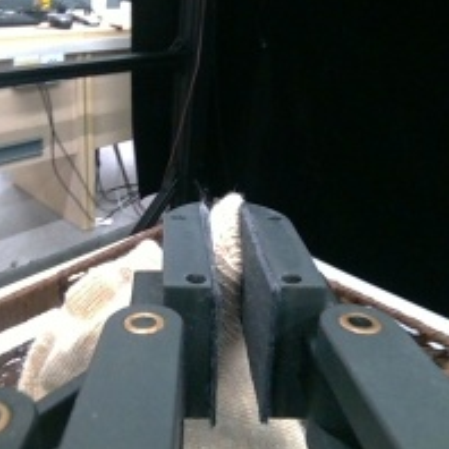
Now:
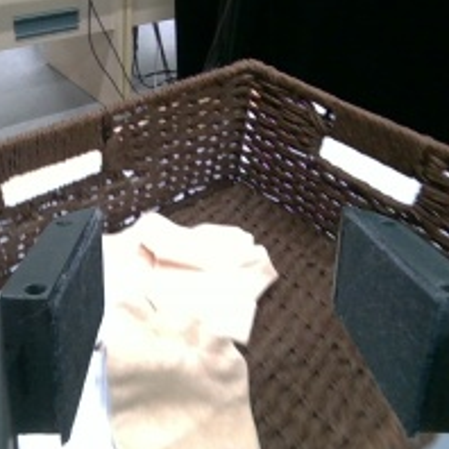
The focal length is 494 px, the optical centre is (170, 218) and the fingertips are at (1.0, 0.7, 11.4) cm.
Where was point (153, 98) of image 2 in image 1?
[102, 257]
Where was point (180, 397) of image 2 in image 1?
out of view
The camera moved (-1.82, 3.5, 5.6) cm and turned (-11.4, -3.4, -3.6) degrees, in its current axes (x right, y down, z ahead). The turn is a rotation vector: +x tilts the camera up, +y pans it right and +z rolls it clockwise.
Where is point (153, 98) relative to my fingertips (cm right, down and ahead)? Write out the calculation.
Same point in image 1: (102, 257)
Lens distortion: small
Without the rotation = (102, 257) rotated by (11.4, 3.4, 3.6) degrees = (132, 155)
Parallax in y = 155 - 98 = 57 px
Pixels from centre = 155 - 218 = -63 px
Depth = (focal length * move down - pixels from centre * move ahead) / parallax = (494 * 3.5 - (-63) * 5.6) / 57 = (1729 - (-352.8)) / 57 = 2081.8 / 57 = 36.5 cm
Right of the camera = (x - centre x) * depth / focal length = (153 - 170) * 36.5 / 494 = -1.3 cm
Down from the camera = (y - centre y) * depth / focal length = (98 - 218) * 36.5 / 494 = -8.9 cm
From the fingertips = (right, down, depth) - fingertips = (-1.3, -8.9, 36.5) - (1.0, 0.7, 11.4) = (-2.3, -9.6, 25.1) cm
Between the fingers? no
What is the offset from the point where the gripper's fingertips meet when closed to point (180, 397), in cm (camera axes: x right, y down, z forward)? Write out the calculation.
Same point in image 1: out of view, so can't triangulate
Depth: about 27.2 cm
Right of the camera: about 0.5 cm
Down from the camera: about 10.0 cm
From the fingertips = (right, down, depth) - fingertips = (0.5, 10.0, 27.2) - (1.0, 0.7, 11.4) = (-0.5, 9.3, 15.8) cm
Between the fingers? no
